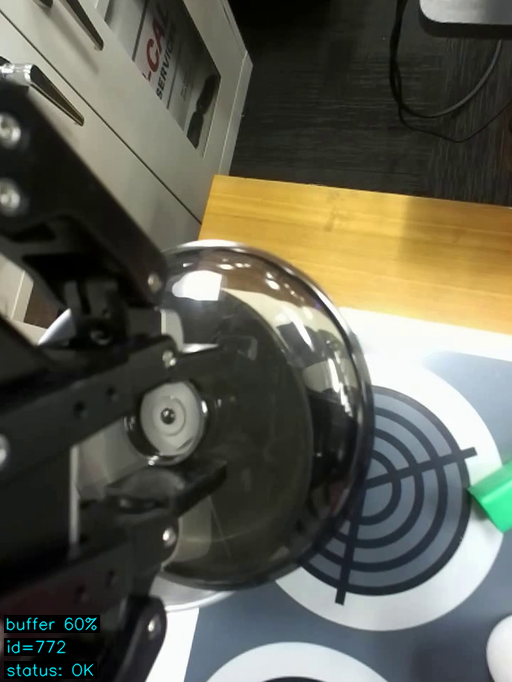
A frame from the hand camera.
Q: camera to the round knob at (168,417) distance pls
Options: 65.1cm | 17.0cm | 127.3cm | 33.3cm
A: 17.0cm
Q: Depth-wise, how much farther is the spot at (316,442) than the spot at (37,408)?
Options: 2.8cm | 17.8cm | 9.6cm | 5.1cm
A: 9.6cm
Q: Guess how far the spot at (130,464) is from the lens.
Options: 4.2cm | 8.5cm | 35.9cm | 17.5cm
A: 17.5cm
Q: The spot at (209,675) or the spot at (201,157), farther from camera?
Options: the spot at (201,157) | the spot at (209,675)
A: the spot at (201,157)
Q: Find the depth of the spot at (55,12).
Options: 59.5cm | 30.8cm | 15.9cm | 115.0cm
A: 59.5cm
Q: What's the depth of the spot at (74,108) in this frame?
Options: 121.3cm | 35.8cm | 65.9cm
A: 65.9cm
